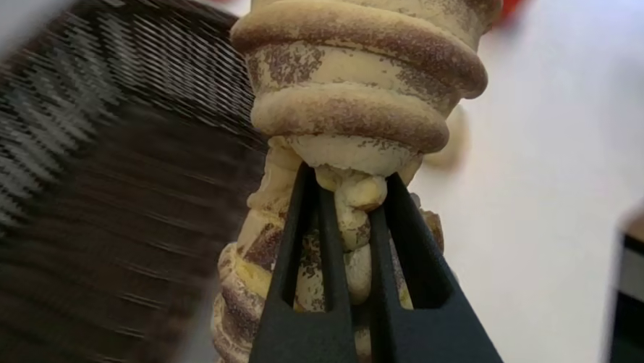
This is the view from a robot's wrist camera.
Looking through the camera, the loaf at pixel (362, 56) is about 94 millimeters away.
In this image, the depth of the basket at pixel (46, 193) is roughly 358 millimeters.
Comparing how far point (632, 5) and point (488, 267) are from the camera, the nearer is point (488, 267).
